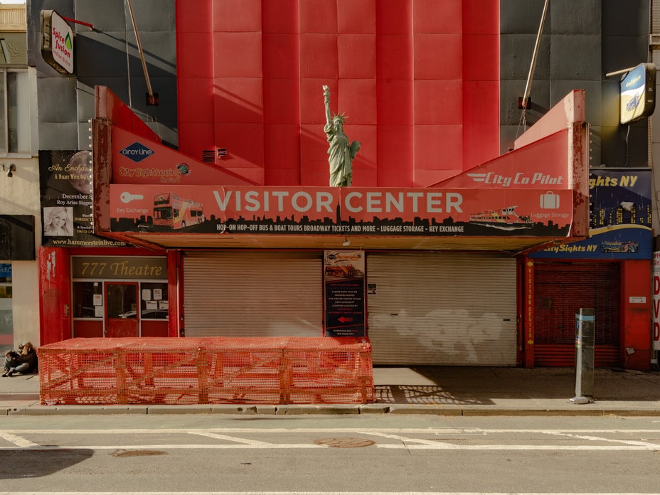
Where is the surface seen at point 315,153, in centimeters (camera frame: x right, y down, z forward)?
(-40, -257, 1343)

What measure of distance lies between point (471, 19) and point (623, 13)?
4.06m

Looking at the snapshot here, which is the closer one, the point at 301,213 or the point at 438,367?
the point at 301,213

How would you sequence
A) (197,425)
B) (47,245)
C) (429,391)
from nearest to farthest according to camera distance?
(197,425), (429,391), (47,245)

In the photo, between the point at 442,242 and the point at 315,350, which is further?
the point at 442,242

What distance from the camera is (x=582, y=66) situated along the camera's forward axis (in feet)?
43.5

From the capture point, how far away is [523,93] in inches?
525

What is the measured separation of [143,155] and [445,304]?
8535 mm

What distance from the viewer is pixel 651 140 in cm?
1332

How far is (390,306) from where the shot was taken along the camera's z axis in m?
13.6

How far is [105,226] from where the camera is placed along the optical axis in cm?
983

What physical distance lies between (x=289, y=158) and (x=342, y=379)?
644 cm

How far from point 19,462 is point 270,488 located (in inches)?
146

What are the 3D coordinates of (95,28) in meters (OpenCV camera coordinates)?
(-6.32, -5.92, 13.28)

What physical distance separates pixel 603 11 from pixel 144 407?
1495 cm

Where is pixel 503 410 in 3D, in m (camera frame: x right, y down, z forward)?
(3.31, 3.09, 9.43)

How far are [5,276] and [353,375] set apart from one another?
1031cm

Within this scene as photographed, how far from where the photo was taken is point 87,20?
13305 mm

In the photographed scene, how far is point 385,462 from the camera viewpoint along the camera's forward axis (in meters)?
6.75

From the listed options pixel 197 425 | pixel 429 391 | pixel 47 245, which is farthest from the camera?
pixel 47 245

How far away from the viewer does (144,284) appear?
542 inches

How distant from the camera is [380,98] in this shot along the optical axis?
1355 cm
